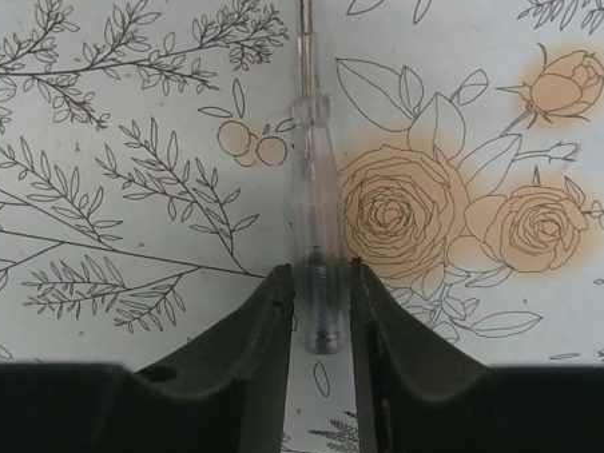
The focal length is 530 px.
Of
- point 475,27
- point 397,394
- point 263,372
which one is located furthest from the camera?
point 475,27

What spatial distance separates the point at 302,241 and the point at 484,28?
0.073m

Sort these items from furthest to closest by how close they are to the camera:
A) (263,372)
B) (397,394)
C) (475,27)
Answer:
1. (475,27)
2. (263,372)
3. (397,394)

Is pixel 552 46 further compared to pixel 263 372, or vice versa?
pixel 552 46

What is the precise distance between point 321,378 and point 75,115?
10.4 cm

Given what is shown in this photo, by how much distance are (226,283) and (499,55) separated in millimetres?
97

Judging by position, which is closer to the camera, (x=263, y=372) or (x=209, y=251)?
(x=263, y=372)

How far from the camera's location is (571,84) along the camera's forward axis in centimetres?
13.1

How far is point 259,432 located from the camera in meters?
0.080

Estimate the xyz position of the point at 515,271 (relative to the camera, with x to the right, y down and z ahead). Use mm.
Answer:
(62, 13, 149)

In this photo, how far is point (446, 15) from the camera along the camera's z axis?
0.127 metres

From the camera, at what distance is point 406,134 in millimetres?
138

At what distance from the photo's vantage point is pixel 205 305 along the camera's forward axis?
15.8cm

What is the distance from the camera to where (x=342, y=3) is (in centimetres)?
12.8

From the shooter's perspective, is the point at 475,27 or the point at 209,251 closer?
the point at 475,27

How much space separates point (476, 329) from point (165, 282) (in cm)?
9.4

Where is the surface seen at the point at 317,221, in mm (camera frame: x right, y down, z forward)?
(4, -2, 144)

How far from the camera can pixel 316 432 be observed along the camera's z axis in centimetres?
17.2

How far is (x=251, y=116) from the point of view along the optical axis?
139 millimetres

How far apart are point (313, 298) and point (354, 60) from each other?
0.066 meters

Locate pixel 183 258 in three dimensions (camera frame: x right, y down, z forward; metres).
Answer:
(-0.034, 0.009, 0.154)

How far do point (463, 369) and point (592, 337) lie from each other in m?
0.102

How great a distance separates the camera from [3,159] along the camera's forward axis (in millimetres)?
146
